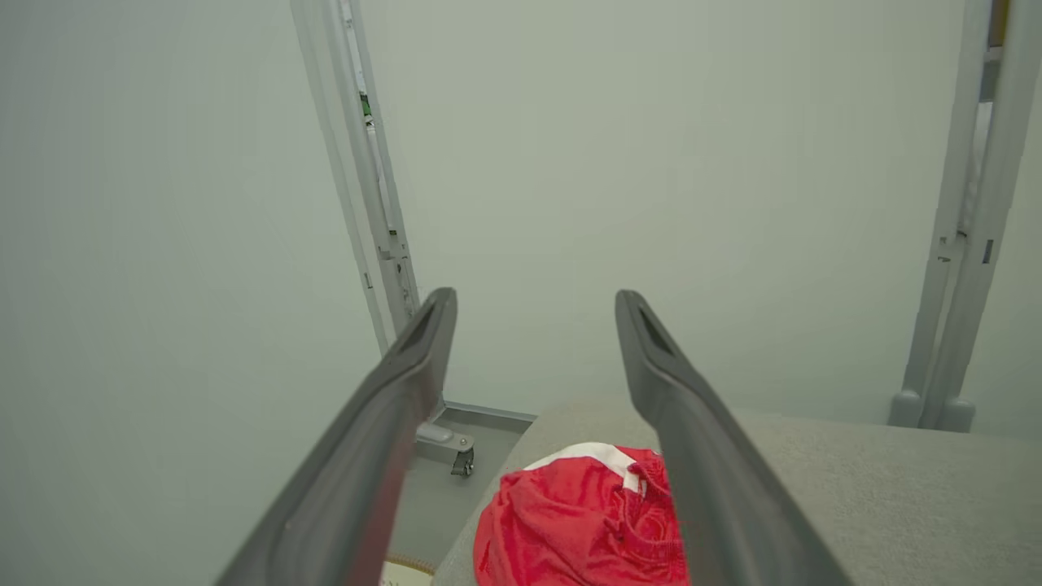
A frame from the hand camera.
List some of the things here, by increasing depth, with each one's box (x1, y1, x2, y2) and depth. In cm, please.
1. red cloth garment: [474, 443, 690, 586]; 30.8 cm
2. white partition panel: [361, 0, 964, 422]; 61.8 cm
3. black caster wheel: [451, 448, 474, 477]; 94.9 cm

